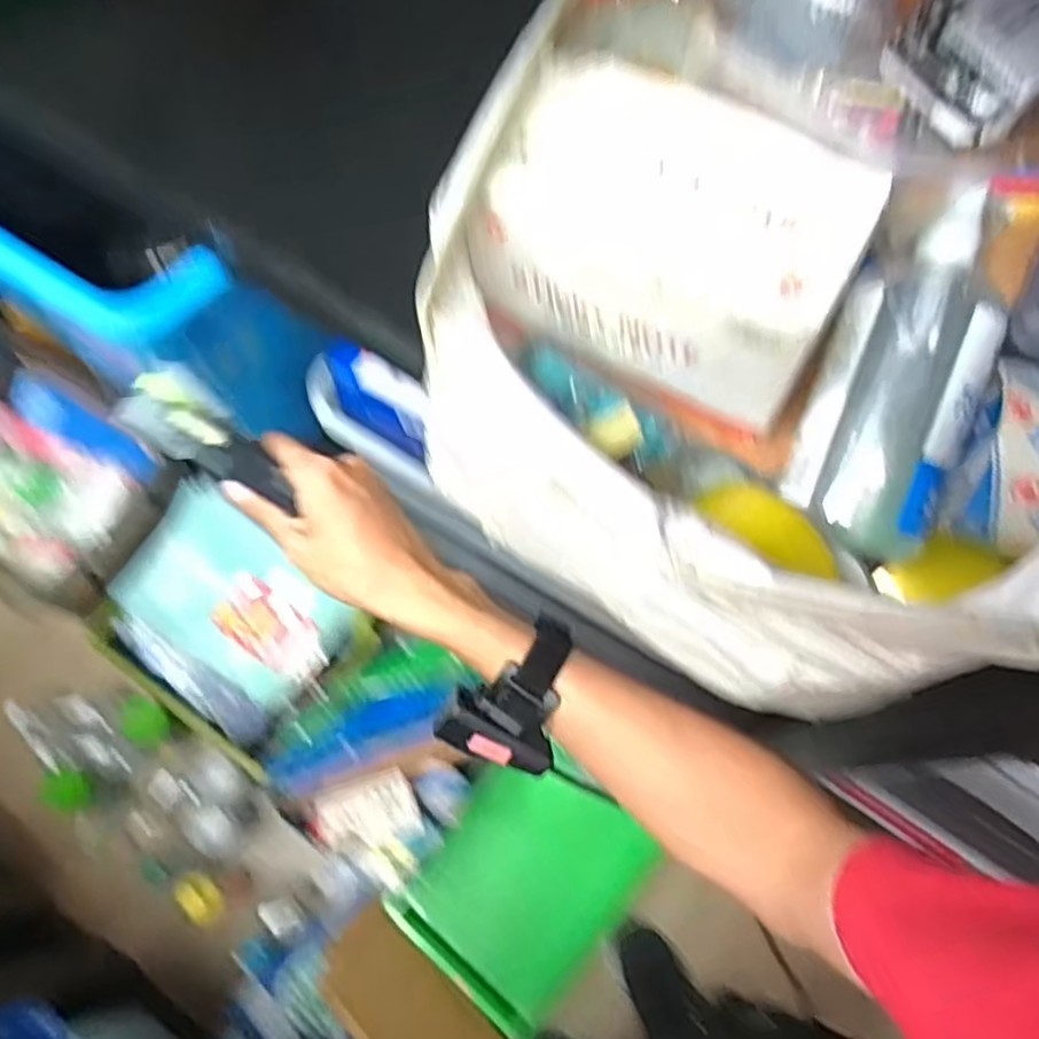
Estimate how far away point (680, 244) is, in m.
0.334
